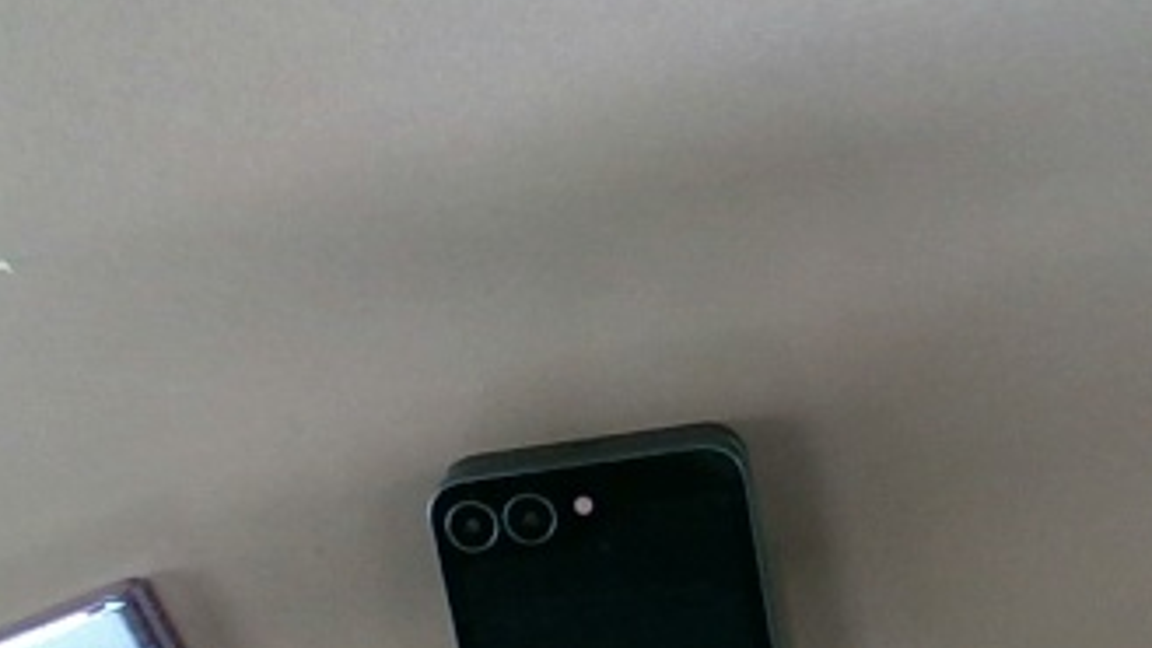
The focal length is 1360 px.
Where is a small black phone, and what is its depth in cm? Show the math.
Location: (600, 558)
Edge pixels: (455, 643), (767, 595)
Apparent size = √((767 - 455)² + (643 - 595)²) = 316 px
Actual size ≈ 7.1 cm
Depth = focal length · actual size / apparent size = 1360 · 7.1 / 316 = 30.6 cm
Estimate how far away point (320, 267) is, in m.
0.307
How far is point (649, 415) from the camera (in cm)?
30.7
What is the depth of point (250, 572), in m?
0.325
